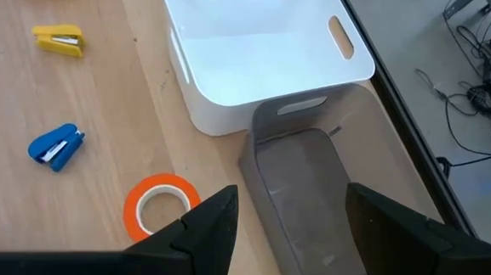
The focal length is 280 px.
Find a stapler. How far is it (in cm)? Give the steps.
Pixel: (53, 148)
Edges: (39, 162), (76, 126)
Size in pixels = √((76 − 39)² + (162 − 126)²) = 52 px
True size ≈ 4.0 cm
Depth = focal length × true size ÷ size in pixels = 280 × 4.0 ÷ 52 = 21.5 cm
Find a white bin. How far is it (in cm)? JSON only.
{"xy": [255, 53], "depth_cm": 34.7}
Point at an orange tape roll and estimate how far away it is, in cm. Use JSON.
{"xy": [160, 183], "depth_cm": 23.3}
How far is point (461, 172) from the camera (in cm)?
169.0
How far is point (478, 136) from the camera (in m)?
1.877
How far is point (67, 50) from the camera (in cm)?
26.3
